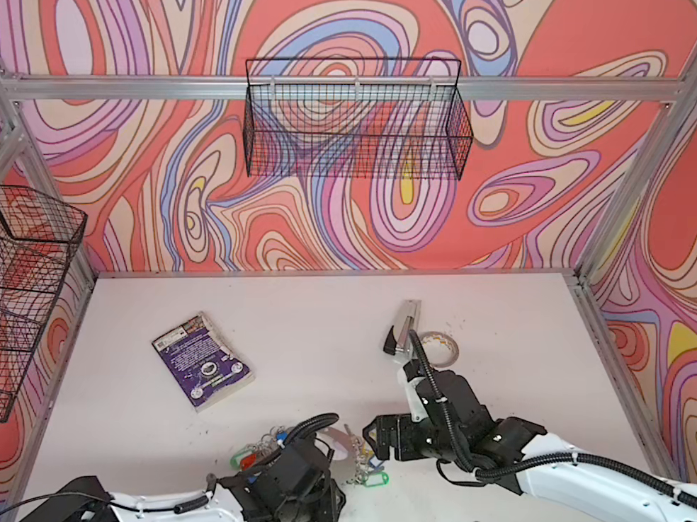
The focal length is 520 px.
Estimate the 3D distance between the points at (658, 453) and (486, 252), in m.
0.556
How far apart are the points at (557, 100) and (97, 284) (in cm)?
105.7
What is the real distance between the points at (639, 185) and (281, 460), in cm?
94.7
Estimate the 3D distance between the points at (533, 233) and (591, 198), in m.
0.137
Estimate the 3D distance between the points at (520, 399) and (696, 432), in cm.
29.7
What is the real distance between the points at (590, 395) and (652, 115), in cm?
55.4
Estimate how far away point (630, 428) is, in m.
0.997
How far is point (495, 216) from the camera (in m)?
1.182
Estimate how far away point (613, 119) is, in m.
1.003
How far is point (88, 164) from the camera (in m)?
1.044
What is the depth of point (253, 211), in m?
1.156
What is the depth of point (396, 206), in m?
1.158
